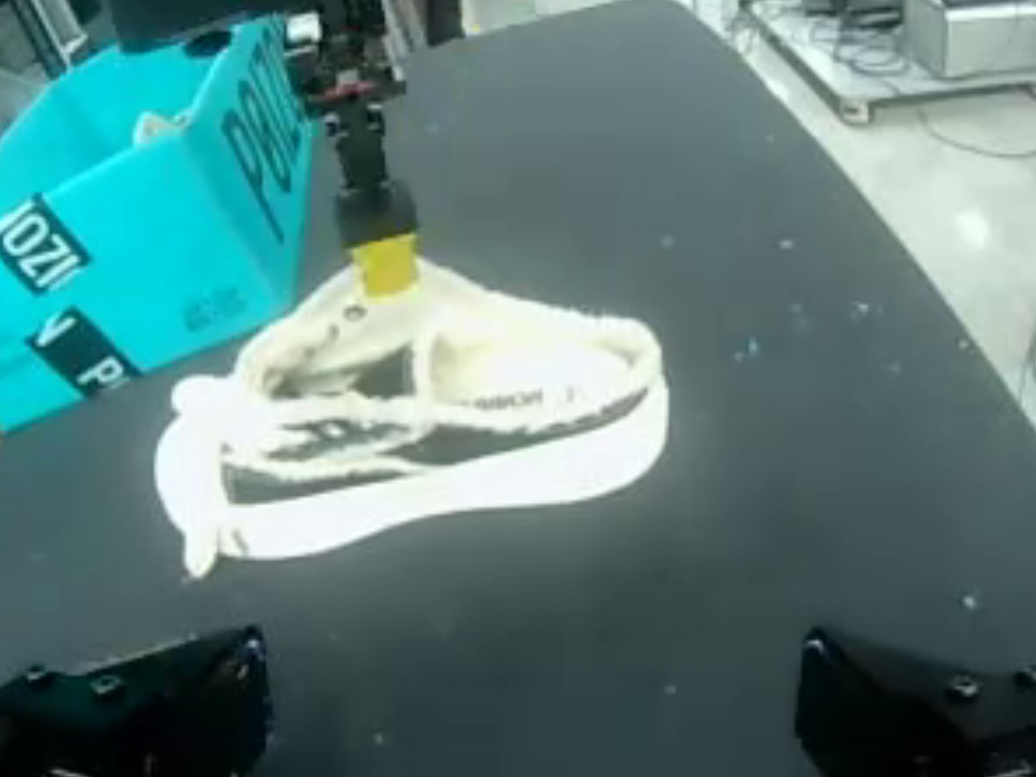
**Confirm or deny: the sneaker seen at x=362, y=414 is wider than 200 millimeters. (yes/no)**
No.

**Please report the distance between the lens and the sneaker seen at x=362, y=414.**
That's 288 millimeters.

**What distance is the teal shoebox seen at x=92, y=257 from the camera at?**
It's about 405 millimeters away.

